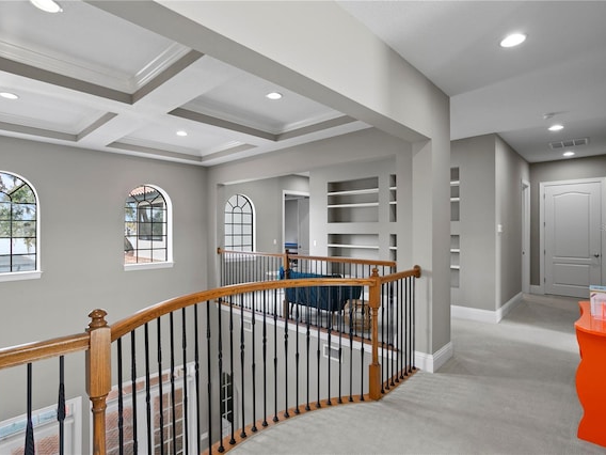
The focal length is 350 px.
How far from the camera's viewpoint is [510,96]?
3569 mm

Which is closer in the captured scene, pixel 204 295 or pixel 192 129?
pixel 204 295

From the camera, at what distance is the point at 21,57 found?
106 inches

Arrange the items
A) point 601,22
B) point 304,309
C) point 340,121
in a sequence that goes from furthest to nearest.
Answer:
point 304,309, point 340,121, point 601,22

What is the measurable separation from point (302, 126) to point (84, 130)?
9.30ft

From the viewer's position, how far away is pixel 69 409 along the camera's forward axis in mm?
4962

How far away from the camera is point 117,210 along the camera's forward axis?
5562 mm

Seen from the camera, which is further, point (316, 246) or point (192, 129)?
point (316, 246)

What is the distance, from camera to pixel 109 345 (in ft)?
4.25

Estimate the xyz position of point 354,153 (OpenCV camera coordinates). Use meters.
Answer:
(0.66, -0.94, 4.46)

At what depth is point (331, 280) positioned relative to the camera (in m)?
2.57

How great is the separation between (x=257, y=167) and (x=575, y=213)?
579cm

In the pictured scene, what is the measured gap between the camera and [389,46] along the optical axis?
104 inches

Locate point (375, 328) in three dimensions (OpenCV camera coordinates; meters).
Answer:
(0.59, 0.82, 2.86)

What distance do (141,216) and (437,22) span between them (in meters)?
5.47

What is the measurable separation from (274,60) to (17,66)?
7.53ft

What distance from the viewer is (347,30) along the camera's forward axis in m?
2.26

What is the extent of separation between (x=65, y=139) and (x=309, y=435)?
4850 mm

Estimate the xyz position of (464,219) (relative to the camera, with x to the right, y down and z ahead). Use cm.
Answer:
(239, -12, 523)

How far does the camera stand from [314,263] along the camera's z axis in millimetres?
7103

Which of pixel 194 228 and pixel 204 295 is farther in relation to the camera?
pixel 194 228

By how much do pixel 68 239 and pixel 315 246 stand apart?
413 cm

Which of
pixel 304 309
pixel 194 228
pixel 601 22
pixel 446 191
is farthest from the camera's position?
pixel 194 228
